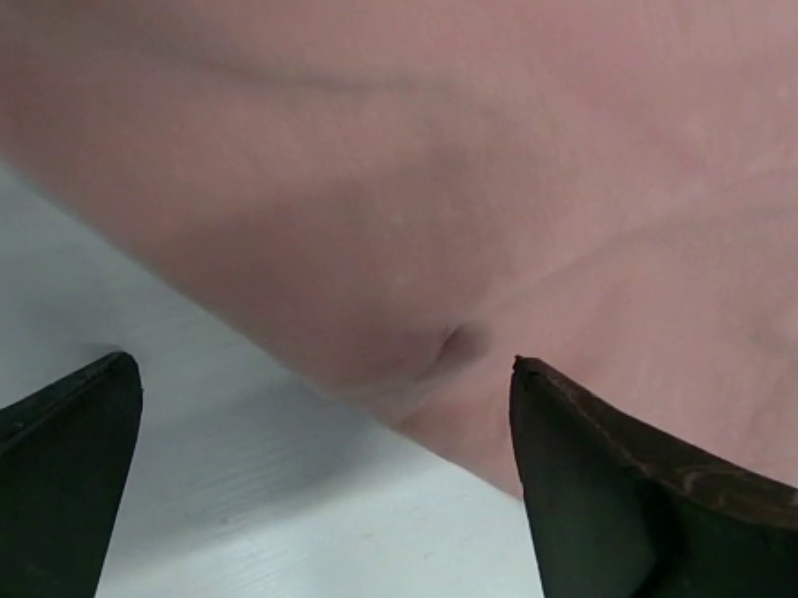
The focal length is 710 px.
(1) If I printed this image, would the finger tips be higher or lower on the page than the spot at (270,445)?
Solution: higher
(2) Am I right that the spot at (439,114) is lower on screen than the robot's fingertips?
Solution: no
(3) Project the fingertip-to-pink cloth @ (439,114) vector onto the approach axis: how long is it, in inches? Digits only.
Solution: 1.4
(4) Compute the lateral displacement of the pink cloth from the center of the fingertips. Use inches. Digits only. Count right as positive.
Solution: +0.9
